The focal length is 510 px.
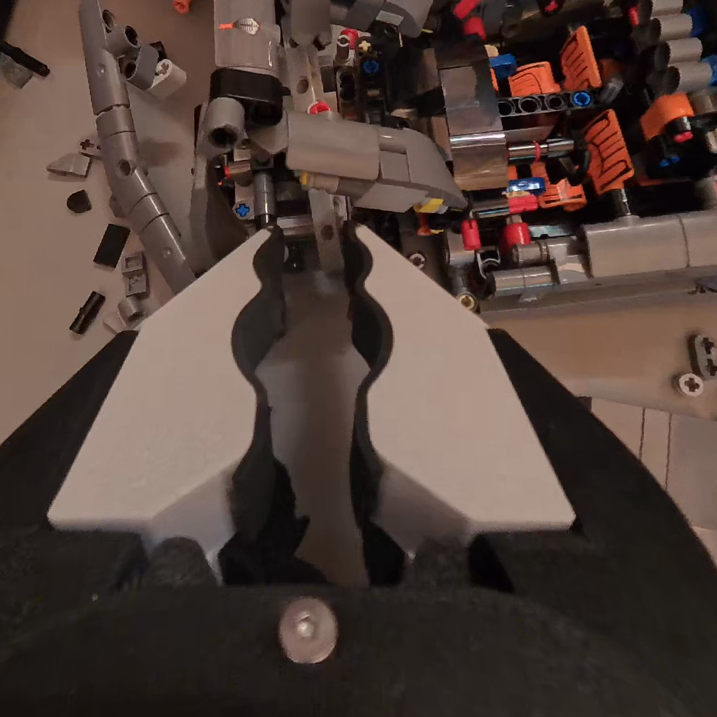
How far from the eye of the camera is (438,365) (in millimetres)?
90

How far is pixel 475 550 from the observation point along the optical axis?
6.9 centimetres

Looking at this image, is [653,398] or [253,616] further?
[653,398]

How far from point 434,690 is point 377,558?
0.13 meters

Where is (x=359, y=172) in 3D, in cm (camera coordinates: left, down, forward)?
(0.0, -4.6, 11.9)

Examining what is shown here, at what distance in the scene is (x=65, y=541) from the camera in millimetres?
62

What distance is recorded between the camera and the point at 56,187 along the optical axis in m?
0.18

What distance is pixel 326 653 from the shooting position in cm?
5.7

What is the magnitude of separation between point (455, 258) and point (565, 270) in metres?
0.03

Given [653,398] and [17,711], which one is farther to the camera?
[653,398]

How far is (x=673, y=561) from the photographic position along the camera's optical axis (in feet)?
0.22

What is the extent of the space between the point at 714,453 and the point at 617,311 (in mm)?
51

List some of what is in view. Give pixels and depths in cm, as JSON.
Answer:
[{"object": "flat grey panel", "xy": [678, 460], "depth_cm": 17.4}, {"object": "curved grey strip", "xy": [129, 146], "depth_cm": 15.6}]

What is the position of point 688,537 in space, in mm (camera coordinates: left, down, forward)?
(-40, 21, 70)

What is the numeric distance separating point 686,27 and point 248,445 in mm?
158

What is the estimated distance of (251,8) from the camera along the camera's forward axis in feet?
0.35

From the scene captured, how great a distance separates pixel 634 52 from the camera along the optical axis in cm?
15.2
